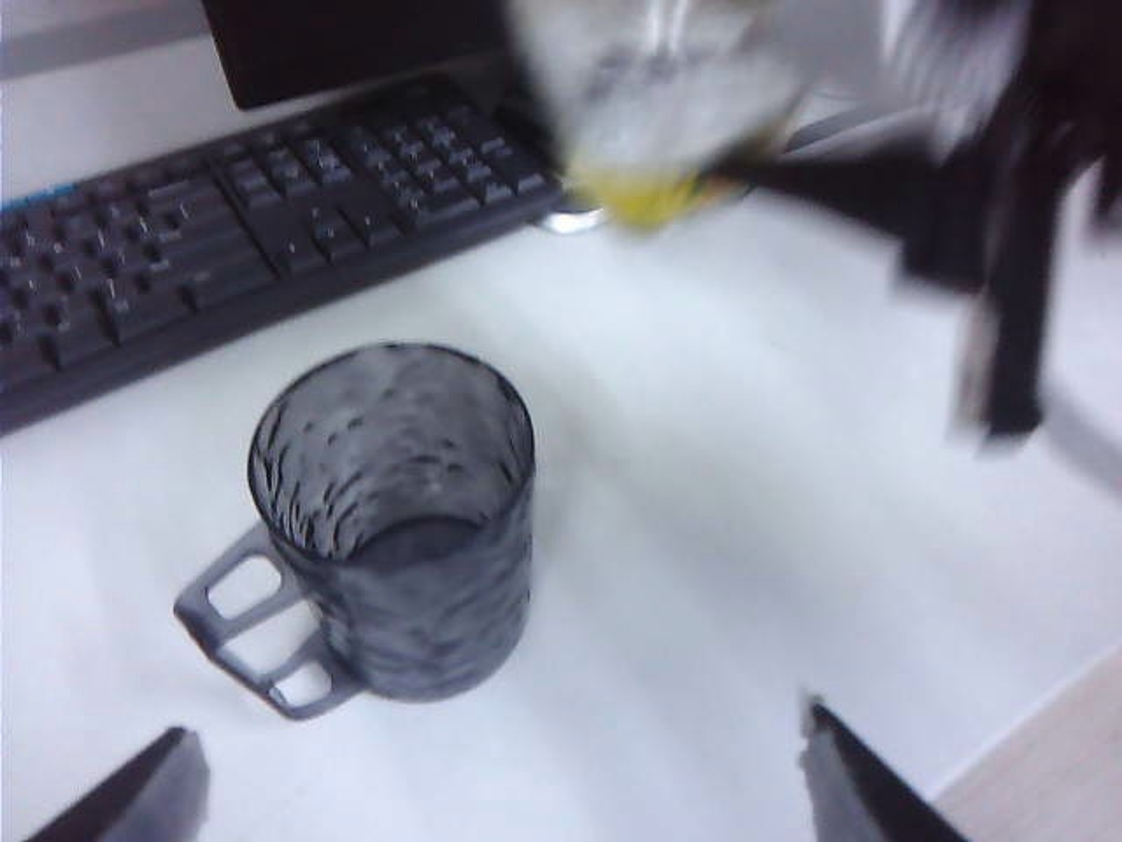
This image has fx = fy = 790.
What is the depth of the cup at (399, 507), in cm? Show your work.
Real size ~ 13.3 cm
Edges: (302, 718), (470, 357)
Apparent size = sqrt((470 - 302)**2 + (718 - 357)**2) = 398 px
Depth = focal length * real size / apparent size = 790 * 13.3 / 398 = 26.4 cm
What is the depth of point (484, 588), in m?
0.228
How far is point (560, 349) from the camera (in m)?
0.379
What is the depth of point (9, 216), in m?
0.392
